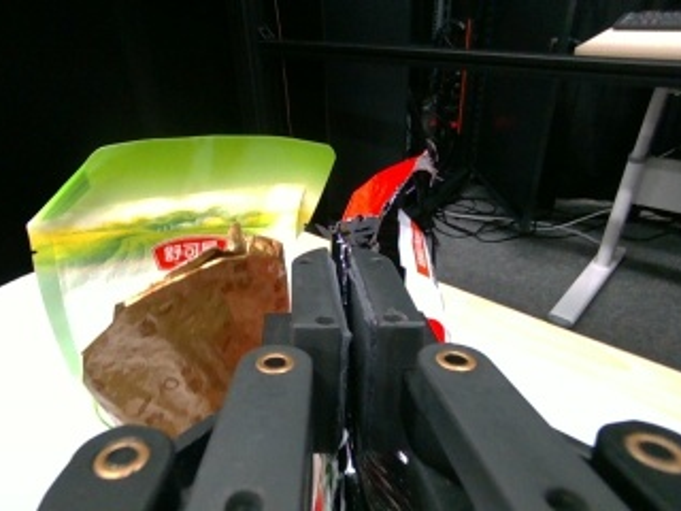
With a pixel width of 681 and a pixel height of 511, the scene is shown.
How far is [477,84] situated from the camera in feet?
6.057

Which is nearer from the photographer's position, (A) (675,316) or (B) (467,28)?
(A) (675,316)

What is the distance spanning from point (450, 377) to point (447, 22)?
76.55 inches

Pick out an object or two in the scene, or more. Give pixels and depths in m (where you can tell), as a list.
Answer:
- green snack bag [169,228]: 0.242 m
- brown pouch [184,341]: 0.164 m
- red packet [403,228]

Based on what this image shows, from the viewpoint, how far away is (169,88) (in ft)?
4.187

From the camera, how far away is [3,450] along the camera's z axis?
297 millimetres

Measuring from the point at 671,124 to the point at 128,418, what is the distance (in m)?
1.853

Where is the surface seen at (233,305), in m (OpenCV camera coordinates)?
(-0.041, 0.019, 0.174)

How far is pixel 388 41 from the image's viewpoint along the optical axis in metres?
1.374

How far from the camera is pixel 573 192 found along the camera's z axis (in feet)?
6.510

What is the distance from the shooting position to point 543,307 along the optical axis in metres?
1.465

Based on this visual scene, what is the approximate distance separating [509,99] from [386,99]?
0.506 m

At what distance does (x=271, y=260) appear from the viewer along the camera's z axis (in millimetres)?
184

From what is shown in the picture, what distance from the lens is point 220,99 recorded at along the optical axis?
1430 millimetres

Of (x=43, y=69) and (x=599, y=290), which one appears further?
(x=599, y=290)

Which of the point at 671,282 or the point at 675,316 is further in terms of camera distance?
the point at 671,282

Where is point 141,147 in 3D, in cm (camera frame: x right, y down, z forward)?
(-9.4, -5.1, 21.0)

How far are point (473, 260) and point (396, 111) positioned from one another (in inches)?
23.26
